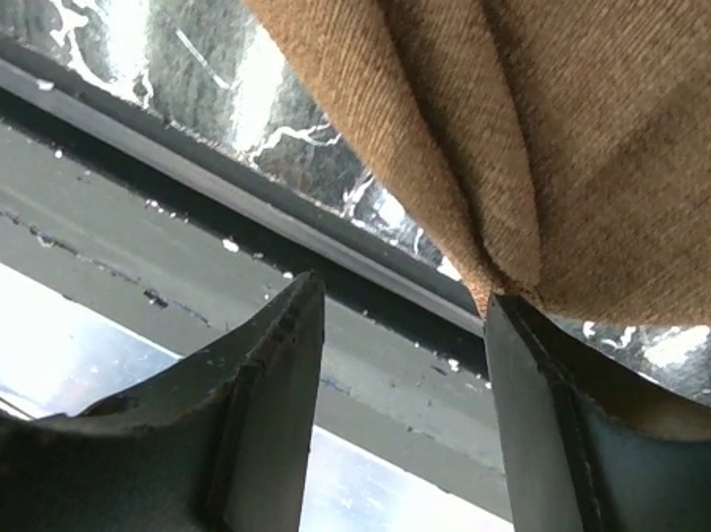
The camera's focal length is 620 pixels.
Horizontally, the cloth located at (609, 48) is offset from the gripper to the right.
